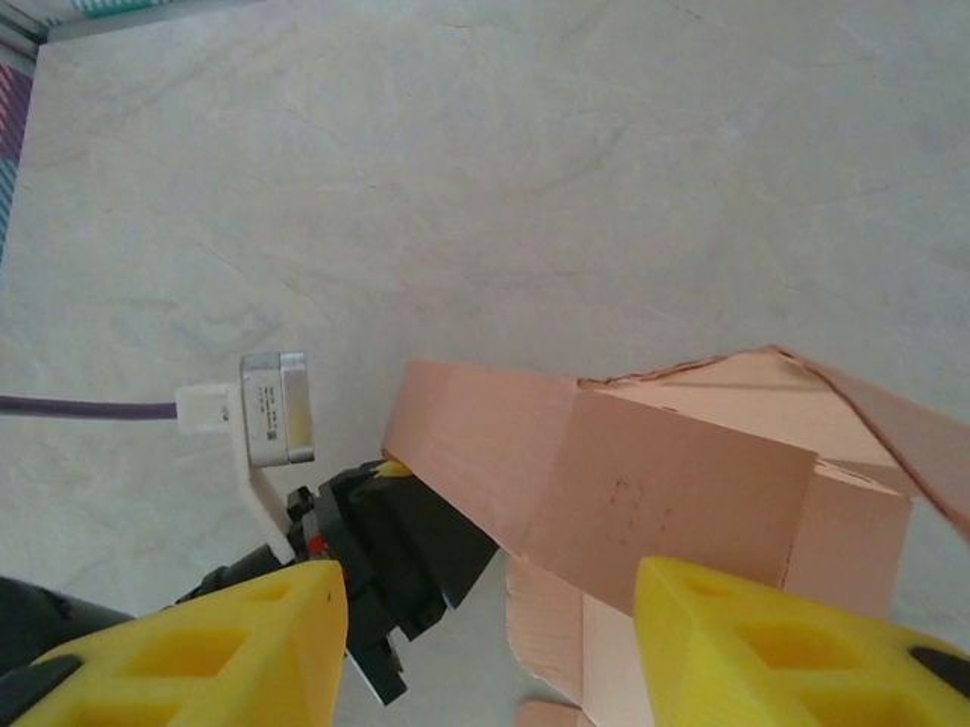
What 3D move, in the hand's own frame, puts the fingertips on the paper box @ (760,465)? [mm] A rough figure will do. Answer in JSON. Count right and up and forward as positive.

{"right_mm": 41, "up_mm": 20, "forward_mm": 6}

